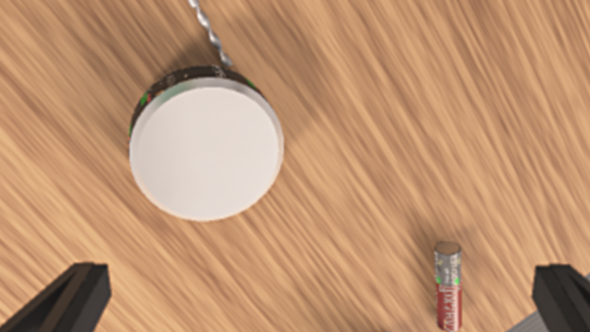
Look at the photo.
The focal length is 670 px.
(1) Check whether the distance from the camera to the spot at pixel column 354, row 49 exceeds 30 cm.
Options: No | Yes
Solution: Yes
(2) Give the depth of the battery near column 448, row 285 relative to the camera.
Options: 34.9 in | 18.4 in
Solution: 18.4 in
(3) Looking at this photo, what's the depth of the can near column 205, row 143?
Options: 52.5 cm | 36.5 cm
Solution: 36.5 cm
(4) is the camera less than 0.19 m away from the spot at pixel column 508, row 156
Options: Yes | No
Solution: No
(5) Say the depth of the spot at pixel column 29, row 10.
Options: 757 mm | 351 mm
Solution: 351 mm
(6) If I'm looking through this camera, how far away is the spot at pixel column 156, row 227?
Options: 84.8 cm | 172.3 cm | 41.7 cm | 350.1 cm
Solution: 41.7 cm
